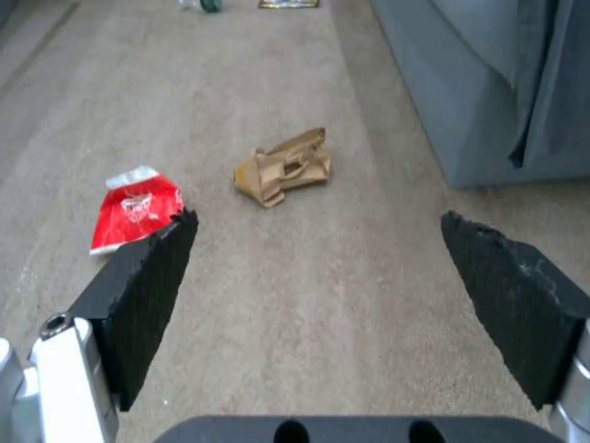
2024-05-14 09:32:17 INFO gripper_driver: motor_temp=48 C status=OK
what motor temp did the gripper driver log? The gripper driver logged a motor temp of 48 C.
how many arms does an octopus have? eight arms
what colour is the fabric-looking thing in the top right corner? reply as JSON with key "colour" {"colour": "blue-grey"}
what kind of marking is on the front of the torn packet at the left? It has a pale, whitish printed design in the middle.
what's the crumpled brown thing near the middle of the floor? It looks like a crumpled piece of brown paper.
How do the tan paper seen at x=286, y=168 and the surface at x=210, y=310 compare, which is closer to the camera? surface at x=210, y=310
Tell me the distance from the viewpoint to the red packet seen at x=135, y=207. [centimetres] 50.0
